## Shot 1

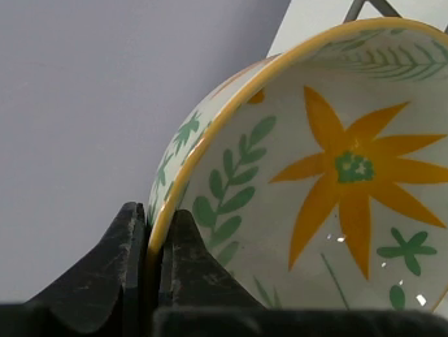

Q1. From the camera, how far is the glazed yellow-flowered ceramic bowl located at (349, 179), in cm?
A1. 18.8 cm

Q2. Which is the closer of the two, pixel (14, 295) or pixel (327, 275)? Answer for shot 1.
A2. Pixel (327, 275)

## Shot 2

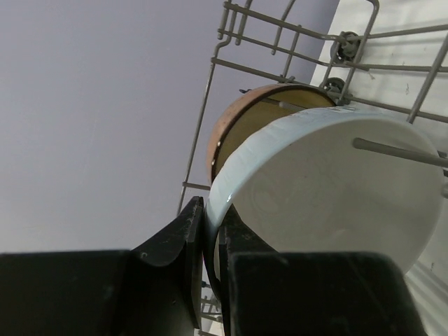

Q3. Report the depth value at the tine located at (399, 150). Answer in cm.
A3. 12.6 cm

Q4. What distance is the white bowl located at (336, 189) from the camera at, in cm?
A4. 16.1 cm

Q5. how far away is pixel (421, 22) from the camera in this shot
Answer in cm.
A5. 23.1 cm

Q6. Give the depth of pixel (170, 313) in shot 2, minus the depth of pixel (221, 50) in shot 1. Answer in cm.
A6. -41.4 cm

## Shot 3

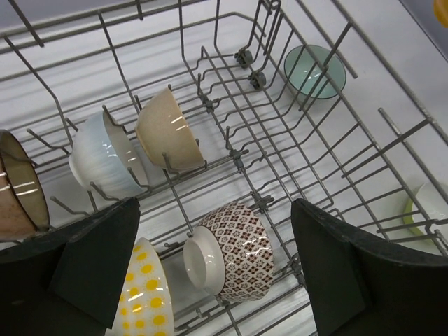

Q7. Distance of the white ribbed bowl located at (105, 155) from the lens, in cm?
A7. 30.5 cm

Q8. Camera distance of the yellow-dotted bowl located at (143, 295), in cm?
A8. 25.3 cm

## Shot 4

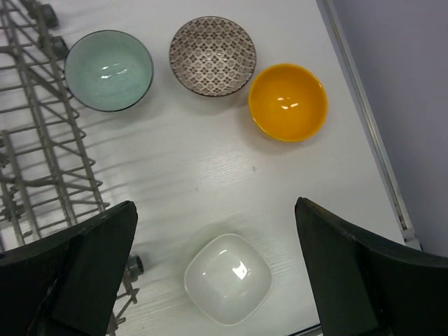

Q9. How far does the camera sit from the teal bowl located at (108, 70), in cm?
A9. 38.8 cm

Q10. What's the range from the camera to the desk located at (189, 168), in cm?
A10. 40.6 cm

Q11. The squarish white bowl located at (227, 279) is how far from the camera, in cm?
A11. 38.9 cm

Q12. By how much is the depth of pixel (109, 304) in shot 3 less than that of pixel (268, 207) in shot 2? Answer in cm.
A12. 5.0 cm

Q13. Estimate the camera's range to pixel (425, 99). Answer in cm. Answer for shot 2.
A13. 21.4 cm

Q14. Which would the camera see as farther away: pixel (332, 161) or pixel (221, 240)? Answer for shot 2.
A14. Pixel (332, 161)

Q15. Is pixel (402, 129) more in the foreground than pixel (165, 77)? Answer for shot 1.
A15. Yes

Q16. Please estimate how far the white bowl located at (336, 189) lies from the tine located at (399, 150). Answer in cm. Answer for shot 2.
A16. 4.3 cm

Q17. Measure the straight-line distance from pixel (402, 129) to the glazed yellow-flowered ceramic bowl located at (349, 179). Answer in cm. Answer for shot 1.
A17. 2.8 cm

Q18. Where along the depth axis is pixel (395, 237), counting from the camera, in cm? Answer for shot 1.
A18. 18.4 cm

